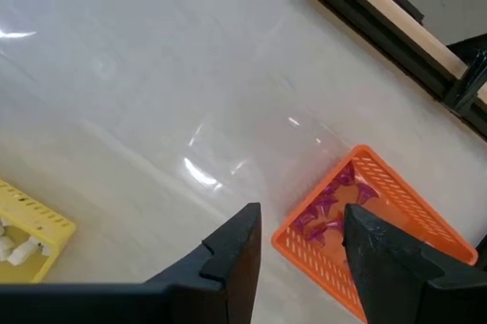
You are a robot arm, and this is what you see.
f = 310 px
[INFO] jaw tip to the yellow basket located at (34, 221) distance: 26cm.
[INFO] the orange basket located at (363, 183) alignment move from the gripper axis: Right: 7cm and down: 7cm.
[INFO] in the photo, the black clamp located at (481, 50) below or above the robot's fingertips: Above.
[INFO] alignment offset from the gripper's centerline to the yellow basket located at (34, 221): Left: 21cm and down: 7cm.
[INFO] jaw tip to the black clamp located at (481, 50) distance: 27cm.
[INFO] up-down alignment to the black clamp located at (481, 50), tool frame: Up: 6cm.
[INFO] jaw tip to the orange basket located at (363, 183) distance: 21cm.
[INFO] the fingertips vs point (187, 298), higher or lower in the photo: Higher.
